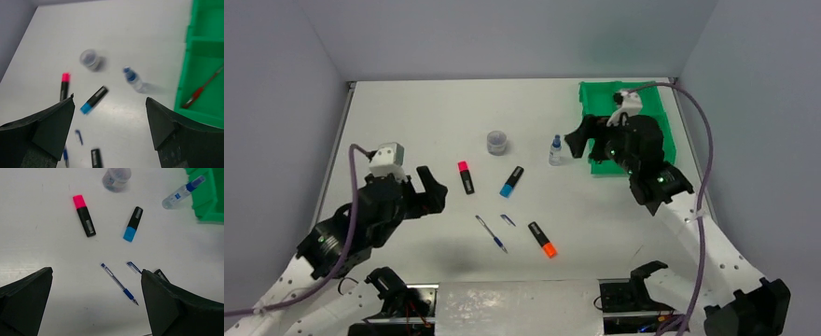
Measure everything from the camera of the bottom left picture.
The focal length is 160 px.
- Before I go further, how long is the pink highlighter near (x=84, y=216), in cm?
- 10.6cm.
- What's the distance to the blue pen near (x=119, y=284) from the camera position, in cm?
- 39.9cm or so.
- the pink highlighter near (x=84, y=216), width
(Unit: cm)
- Close to 2.5cm.
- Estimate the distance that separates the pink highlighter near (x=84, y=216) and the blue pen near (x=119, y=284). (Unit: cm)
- About 18.5cm.
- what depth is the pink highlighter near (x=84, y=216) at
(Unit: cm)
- That's 39.1cm.
